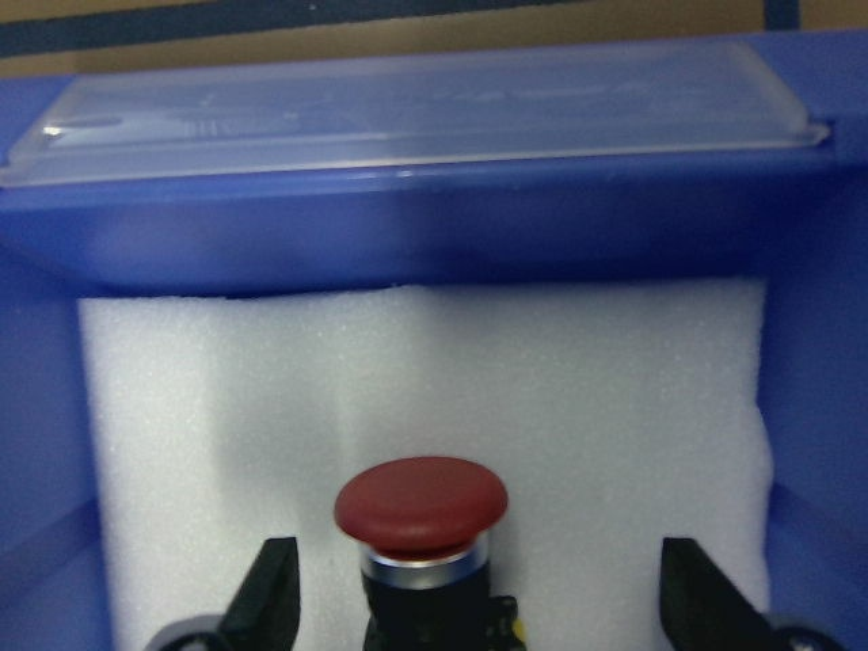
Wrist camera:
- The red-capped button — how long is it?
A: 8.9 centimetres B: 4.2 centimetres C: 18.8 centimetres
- B
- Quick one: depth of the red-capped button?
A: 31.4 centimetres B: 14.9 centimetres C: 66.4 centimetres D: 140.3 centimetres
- B
